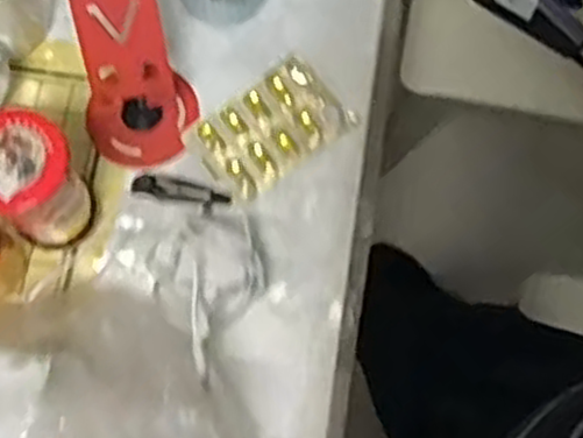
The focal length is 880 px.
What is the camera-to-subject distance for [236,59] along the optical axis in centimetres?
71.2

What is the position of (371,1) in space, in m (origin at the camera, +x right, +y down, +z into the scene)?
(0.067, -0.182, 0.724)

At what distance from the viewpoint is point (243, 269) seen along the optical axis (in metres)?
0.618

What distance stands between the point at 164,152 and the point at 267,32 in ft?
0.420

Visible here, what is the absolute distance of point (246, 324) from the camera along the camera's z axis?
2.168ft

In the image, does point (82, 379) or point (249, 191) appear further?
point (249, 191)

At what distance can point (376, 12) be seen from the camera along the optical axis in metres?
0.726

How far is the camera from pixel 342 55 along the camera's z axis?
717 millimetres

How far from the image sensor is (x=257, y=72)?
713 millimetres

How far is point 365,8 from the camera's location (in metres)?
0.722

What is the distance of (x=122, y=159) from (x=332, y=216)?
0.169 metres

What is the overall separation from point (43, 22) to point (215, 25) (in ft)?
0.451

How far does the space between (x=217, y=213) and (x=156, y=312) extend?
9.9 centimetres

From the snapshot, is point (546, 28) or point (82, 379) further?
point (82, 379)

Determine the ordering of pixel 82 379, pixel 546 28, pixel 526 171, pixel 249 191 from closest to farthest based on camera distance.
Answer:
1. pixel 546 28
2. pixel 82 379
3. pixel 249 191
4. pixel 526 171

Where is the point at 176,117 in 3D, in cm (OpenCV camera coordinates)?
(-9.2, -8.1, 69.1)

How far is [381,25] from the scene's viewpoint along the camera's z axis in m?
0.728

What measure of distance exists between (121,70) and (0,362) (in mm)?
217

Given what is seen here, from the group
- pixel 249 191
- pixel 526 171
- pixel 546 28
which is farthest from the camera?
pixel 526 171

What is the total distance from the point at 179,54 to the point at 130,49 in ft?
0.385

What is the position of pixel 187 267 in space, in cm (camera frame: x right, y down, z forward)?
(-7.4, 3.3, 63.0)

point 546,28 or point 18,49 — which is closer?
point 546,28

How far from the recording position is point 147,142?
0.687 m
